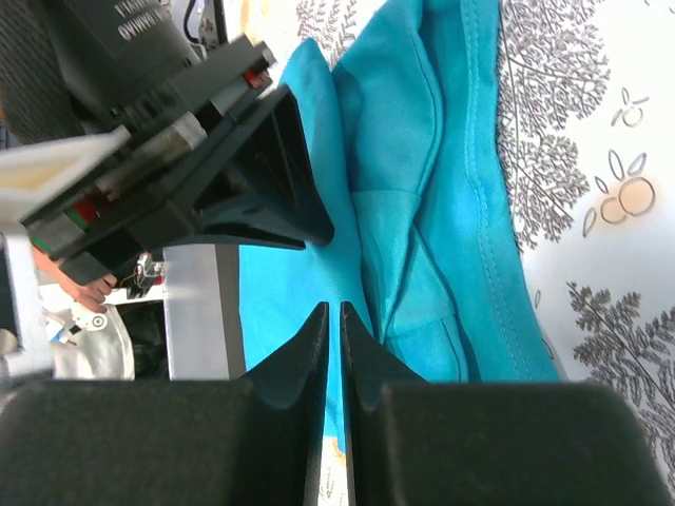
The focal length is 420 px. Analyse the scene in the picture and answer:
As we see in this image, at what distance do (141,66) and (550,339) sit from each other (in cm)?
16.3

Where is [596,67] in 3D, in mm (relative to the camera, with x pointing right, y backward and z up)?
(84, -134, 62)

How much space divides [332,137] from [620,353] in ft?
0.54

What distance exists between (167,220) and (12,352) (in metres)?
0.05

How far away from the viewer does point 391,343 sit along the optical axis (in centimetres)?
21.4

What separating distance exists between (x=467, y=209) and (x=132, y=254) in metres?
0.13

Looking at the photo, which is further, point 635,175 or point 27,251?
point 635,175

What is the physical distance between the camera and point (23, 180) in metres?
0.08

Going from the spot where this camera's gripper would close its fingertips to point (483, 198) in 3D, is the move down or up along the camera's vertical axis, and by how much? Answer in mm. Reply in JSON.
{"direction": "up", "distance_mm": 43}

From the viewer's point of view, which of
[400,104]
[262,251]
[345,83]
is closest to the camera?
[400,104]

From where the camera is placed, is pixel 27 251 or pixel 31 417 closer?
pixel 31 417

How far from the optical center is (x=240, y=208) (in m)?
0.14

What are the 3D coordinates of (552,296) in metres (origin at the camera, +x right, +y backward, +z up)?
(0.078, -0.150, -0.014)

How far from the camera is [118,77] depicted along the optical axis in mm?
117

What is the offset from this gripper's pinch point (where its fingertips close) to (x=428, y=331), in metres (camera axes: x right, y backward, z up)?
(0.043, -0.043, -0.015)

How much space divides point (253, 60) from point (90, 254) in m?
0.09

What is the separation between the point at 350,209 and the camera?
22.1cm

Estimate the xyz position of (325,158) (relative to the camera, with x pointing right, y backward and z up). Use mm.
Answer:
(-7, -222, 53)

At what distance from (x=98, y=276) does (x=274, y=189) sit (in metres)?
0.07

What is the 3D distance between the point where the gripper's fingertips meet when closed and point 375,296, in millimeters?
70

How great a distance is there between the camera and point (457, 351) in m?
0.18

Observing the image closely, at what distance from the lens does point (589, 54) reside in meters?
0.14

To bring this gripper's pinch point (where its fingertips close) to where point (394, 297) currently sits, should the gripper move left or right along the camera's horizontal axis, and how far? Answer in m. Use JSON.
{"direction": "right", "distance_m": 0.030}

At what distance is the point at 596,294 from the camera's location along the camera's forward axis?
5.36 inches

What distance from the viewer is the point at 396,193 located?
0.20 m

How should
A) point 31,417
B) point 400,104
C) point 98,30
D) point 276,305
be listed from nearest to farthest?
1. point 31,417
2. point 98,30
3. point 400,104
4. point 276,305

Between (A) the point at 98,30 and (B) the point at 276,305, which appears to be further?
(B) the point at 276,305
